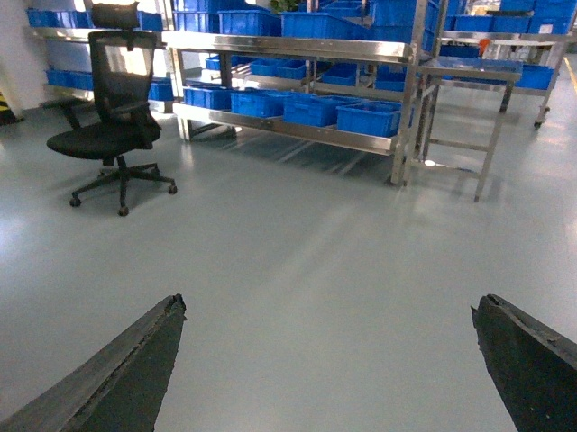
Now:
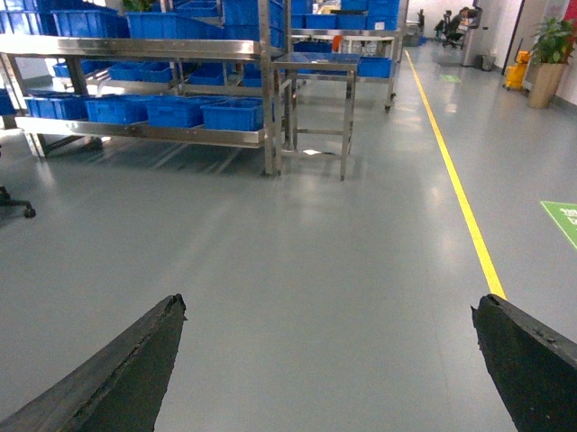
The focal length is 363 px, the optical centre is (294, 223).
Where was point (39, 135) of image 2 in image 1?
[188, 121]
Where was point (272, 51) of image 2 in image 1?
[420, 55]
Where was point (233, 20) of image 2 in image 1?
[382, 20]
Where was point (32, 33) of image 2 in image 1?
[199, 31]
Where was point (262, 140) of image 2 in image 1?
[394, 148]
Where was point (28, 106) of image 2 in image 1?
[184, 95]
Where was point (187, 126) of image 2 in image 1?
[320, 125]
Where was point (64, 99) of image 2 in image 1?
[213, 90]
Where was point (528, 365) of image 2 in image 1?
on the gripper
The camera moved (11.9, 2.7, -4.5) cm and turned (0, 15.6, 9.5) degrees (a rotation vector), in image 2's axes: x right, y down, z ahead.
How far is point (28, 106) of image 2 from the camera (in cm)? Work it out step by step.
Match in image 1: (184, 95)
Lens distortion: small
Without the rotation = (184, 95) rotated by (0, -15.6, -9.5) degrees = (40, 108)
Parallax in x = 40 − 28 = 12 px
Pixels from centre = 40 − 294 = -254 px
Depth = (focal length × move right − pixels from centre × move ahead) ÷ parallax = (363 × 11.9 − (-254) × (-4.5)) ÷ 12 = (4319.7 − 1143) ÷ 12 = 3176.7 ÷ 12 = 264.7 cm
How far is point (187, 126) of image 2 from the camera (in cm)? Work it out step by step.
Match in image 1: (320, 125)
Lens distortion: small
Without the rotation = (320, 125) rotated by (0, -15.6, -9.5) degrees = (203, 128)
Parallax in x = 203 − 187 = 16 px
Pixels from centre = 203 − 294 = -91 px
Depth = (focal length × move right − pixels from centre × move ahead) ÷ parallax = (363 × 11.9 − (-91) × (-4.5)) ÷ 16 = (4319.7 − 409.5) ÷ 16 = 3910.2 ÷ 16 = 244.4 cm
